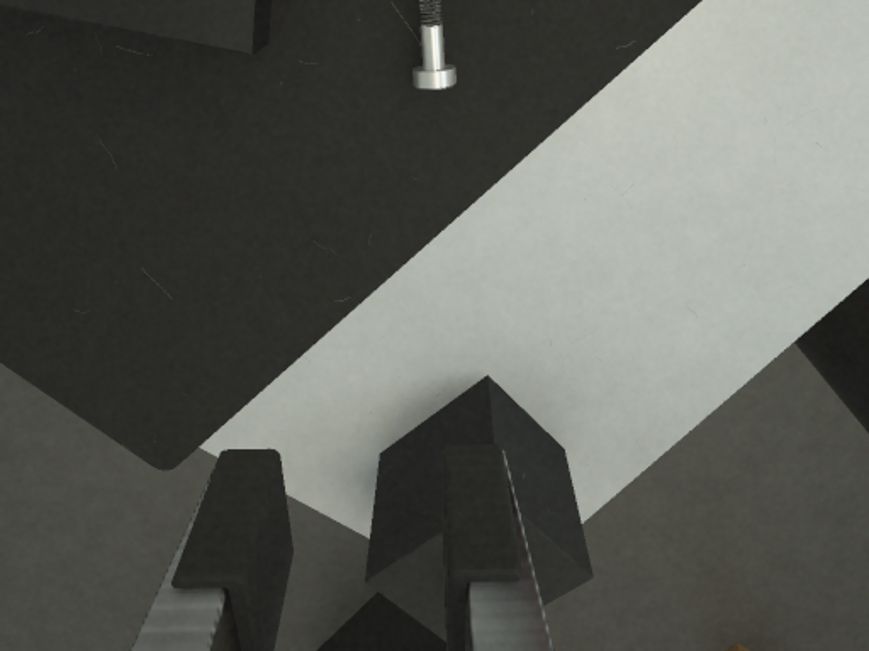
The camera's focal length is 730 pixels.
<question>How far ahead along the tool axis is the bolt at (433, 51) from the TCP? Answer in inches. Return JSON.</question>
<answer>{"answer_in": 9.5}</answer>
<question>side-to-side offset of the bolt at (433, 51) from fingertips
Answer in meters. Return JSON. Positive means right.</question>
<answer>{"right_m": 0.016}</answer>
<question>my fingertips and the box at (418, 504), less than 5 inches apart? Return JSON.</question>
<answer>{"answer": false}</answer>
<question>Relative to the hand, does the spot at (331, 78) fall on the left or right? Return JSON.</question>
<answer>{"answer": "left"}</answer>
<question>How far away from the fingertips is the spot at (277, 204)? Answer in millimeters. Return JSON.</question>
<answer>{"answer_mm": 270}</answer>
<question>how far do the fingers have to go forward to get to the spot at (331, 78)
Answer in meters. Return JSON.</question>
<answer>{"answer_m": 0.258}</answer>
